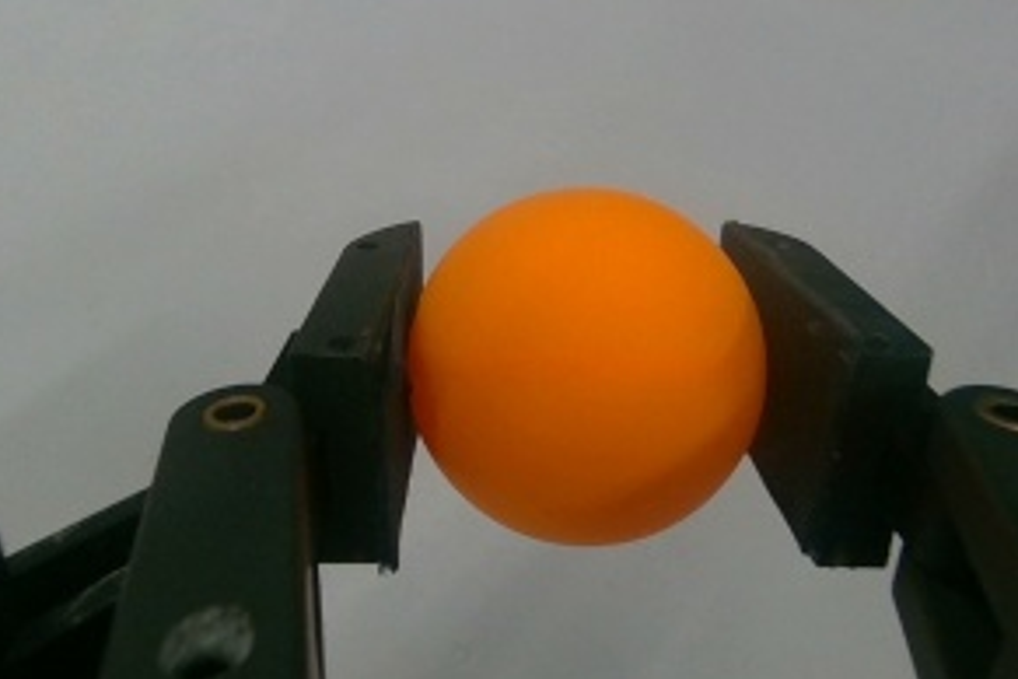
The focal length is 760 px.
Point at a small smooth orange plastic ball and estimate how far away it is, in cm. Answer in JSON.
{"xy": [589, 351], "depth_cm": 7.8}
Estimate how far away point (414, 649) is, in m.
0.156
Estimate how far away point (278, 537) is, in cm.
5.7
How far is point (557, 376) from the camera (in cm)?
7.8
